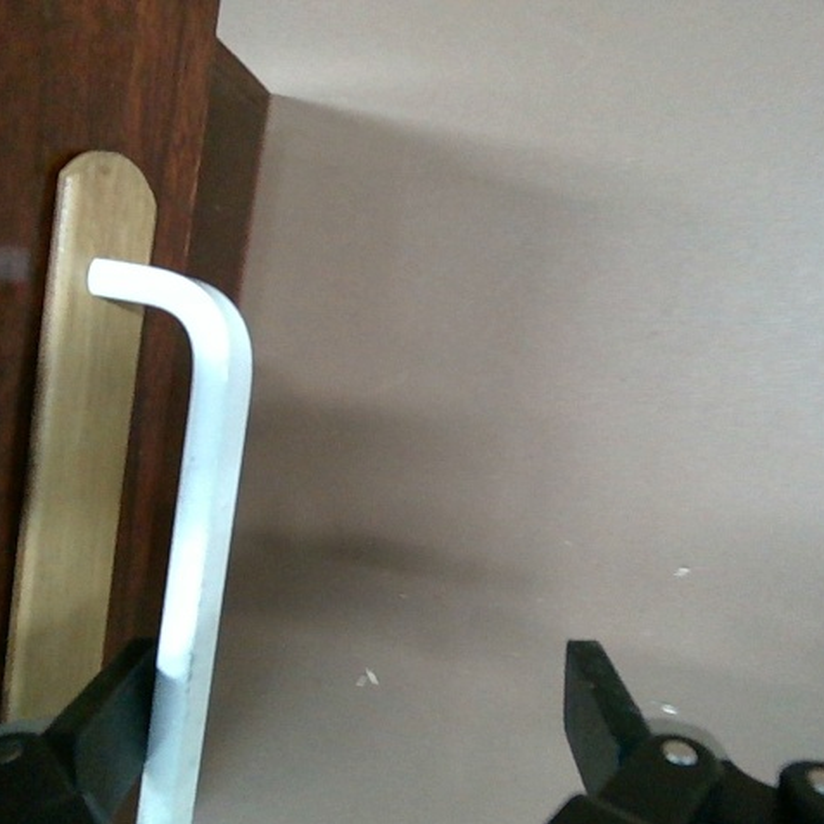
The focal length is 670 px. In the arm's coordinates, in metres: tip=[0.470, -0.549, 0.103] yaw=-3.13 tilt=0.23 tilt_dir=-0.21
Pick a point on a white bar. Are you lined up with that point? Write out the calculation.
White bar: at (208, 500)
Spot straight below the gripper: (444, 564)
Gap right in the picture: about -0.020 m
Gap up in the picture: about 0.048 m
Picture right, in the arm's axes = (cos(yaw), sin(yaw)) = (cos(-3.13), sin(-3.13)) = (-1.000, -0.012)
Picture up, in the arm's axes = (-sin(yaw), cos(yaw)) = (0.012, -1.000)
Move = gap right * picture right + gap up * picture up = -0.020 * (-1.000, -0.012) + 0.048 * (0.012, -1.000) = (0.021, -0.048) m
Goal = tip + move = (0.470, -0.549) + (0.021, -0.048) = (0.491, -0.597) m
Distance to move = sqrt(0.021^2 + (-0.048)^2) = 0.052 m
Lined up (within 0.02 m)? 0.052 >= 0.02, so no
